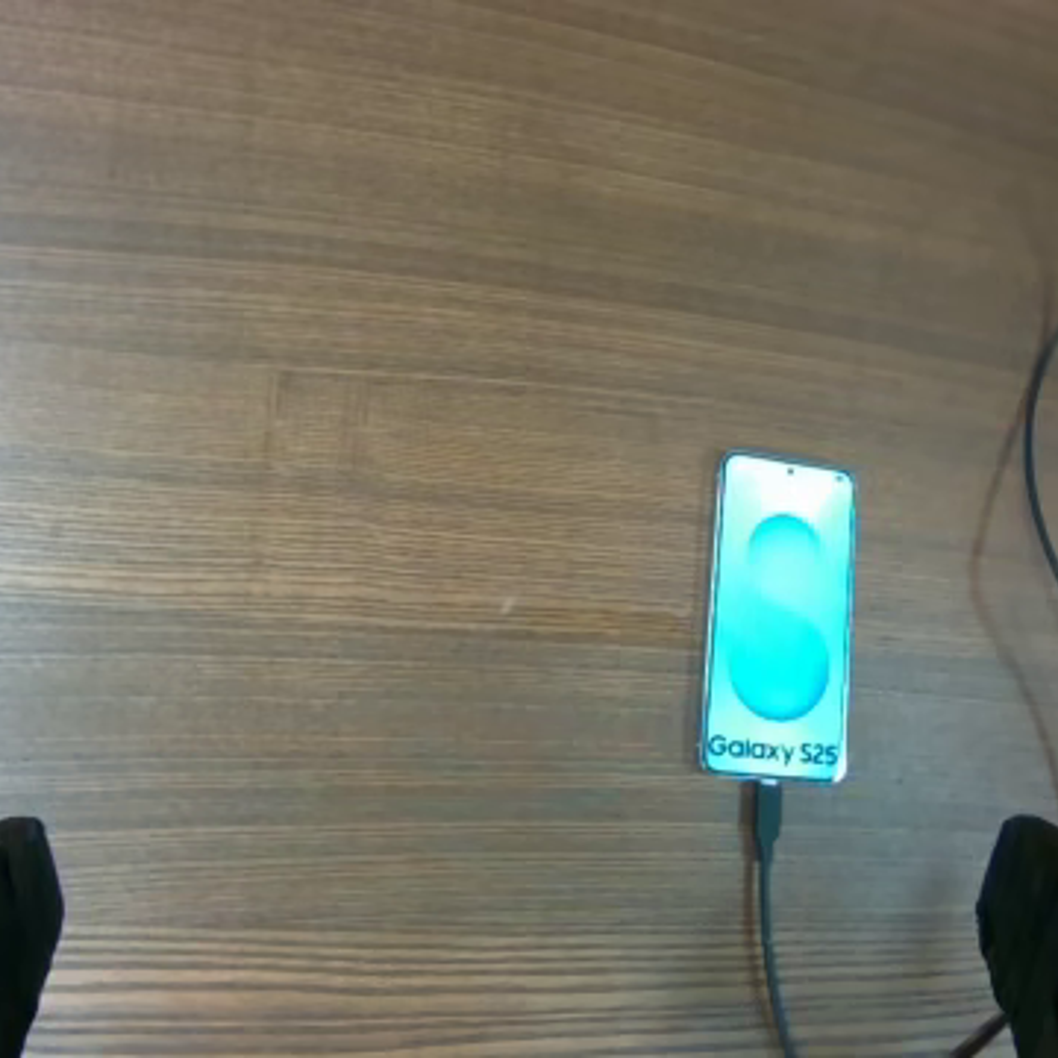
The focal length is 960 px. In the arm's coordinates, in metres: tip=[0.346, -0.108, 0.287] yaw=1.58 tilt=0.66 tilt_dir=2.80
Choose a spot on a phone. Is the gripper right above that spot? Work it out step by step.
Phone: pixel (777, 650)
Spot straight below the gripper: (328, 730)
Gap right in the picture: about 0.197 m
Gap up in the picture: about 0.036 m
Picture right, in the arm's axes = (cos(yaw), sin(yaw)) = (cos(1.58), sin(1.58)) = (-0.009, 1.000)
Picture up, in the arm's axes = (-sin(yaw), cos(yaw)) = (-1.000, -0.009)
Move = gap right * picture right + gap up * picture up = 0.197 * (-0.009, 1.000) + 0.036 * (-1.000, -0.009) = (-0.038, 0.197) m
Goal = tip + move = (0.346, -0.108) + (-0.038, 0.197) = (0.308, 0.089) m
Distance to move = sqrt((-0.038)^2 + 0.197^2) = 0.201 m
Lined up (within 0.02 m)? 0.201 >= 0.02, so no
